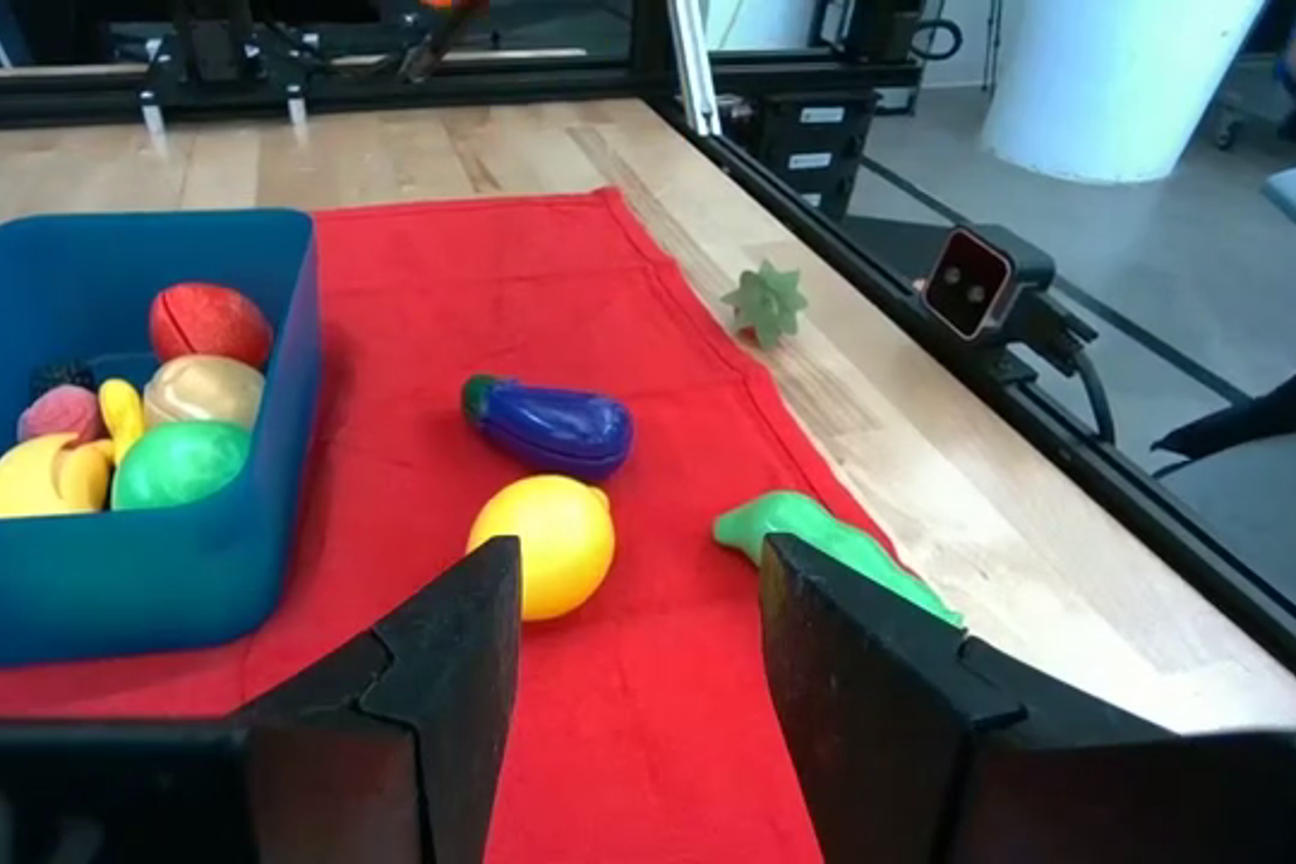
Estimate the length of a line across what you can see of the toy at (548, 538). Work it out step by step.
True span ~ 4.1 cm
Endpoints: (507, 488), (592, 591)
Span in the image = sqrt((592 - 507)**2 + (591 - 488)**2) = 134 px
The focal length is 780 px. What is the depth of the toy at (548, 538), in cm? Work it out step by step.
Depth = focal length * true span / span in the image = 780 * 4.1 / 134 = 23.9 cm
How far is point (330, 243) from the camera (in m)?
0.45
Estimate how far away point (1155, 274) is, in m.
2.36
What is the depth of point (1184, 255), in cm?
247.6
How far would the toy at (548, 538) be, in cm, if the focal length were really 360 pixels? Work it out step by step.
Depth = focal length * true span / span in the image = 360 * 4.1 / 134 = 11.0 cm
